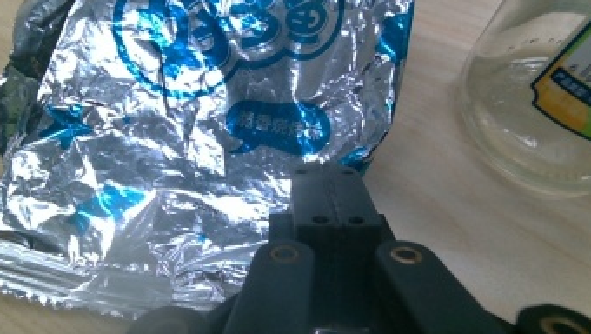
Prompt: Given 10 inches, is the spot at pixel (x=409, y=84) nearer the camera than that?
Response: Yes.

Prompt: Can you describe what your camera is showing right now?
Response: My dark gripper reaches in from the bottom of the view, over a crinkled silver packet with blue printing. To the right is a clear container with a colourful label, and both things are on a pale, wood-look surface. Something dark and greenish is partly visible at the left edge.

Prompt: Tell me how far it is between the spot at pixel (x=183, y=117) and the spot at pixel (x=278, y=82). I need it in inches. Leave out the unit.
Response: 1.3

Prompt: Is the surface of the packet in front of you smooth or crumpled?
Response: It's crumpled, with wrinkles all over it.

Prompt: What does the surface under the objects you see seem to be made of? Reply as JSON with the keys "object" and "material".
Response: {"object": "surface", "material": "wood or wood-effect laminate"}

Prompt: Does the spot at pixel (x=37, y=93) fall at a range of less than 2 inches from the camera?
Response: No.

